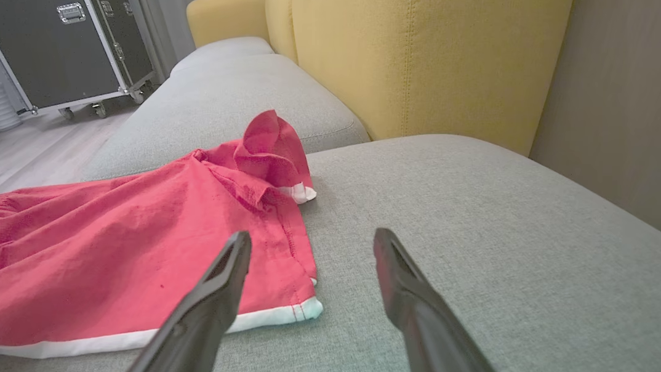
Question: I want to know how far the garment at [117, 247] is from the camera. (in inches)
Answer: 7.7 inches

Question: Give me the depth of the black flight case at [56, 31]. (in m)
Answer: 1.887 metres

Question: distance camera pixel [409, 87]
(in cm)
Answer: 53.0 centimetres

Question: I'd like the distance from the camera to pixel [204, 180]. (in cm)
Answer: 25.2 centimetres

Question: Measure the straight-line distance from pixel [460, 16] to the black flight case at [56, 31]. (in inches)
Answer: 99.9 inches

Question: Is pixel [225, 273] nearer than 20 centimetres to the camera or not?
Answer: Yes

